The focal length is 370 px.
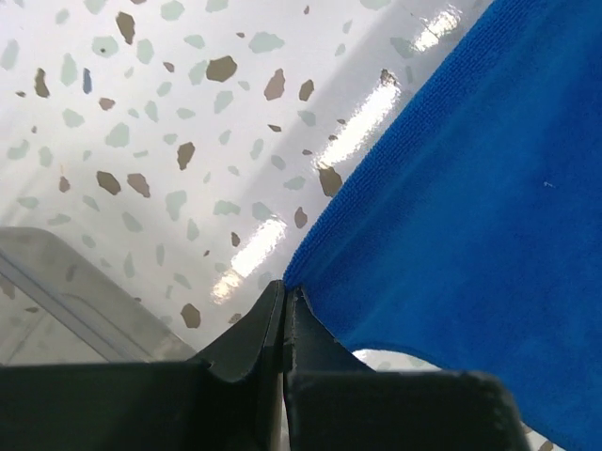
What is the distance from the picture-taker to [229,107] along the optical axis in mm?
245

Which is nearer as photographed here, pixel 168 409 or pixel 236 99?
pixel 168 409

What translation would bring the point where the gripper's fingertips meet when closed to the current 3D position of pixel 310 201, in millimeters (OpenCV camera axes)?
(11, -43, 100)

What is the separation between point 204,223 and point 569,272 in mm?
247

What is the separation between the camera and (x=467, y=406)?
0.031 m

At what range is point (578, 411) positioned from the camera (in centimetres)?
24.8

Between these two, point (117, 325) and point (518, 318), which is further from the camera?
point (117, 325)

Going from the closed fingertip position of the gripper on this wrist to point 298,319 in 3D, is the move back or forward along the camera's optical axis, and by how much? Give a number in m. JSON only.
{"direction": "back", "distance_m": 0.048}

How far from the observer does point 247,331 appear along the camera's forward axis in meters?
0.093

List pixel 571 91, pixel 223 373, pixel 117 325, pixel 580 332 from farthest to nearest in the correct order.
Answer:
1. pixel 117 325
2. pixel 580 332
3. pixel 571 91
4. pixel 223 373

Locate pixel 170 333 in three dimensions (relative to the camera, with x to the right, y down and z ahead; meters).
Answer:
(-0.101, 0.078, 0.271)

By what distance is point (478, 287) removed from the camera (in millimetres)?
245

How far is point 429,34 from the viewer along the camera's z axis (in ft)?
0.747

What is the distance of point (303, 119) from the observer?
0.242 m

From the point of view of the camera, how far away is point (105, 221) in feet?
0.865

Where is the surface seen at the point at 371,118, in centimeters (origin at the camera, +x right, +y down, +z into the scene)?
(4.2, -7.1, 23.8)

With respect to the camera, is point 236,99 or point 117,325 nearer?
point 236,99

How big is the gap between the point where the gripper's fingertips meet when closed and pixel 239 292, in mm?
122

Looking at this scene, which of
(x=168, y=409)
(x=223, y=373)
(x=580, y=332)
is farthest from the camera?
(x=580, y=332)

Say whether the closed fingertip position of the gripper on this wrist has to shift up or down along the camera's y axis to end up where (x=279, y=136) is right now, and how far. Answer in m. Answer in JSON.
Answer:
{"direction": "up", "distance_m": 0.086}

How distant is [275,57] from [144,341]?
224mm

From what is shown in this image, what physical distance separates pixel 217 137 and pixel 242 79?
0.042 metres

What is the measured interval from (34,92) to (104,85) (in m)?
0.053

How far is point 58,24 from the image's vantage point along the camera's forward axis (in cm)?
24.8

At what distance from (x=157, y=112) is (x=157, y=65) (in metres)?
0.031

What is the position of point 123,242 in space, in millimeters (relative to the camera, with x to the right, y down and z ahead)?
(-133, 10, 265)

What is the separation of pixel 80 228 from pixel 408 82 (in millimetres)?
251
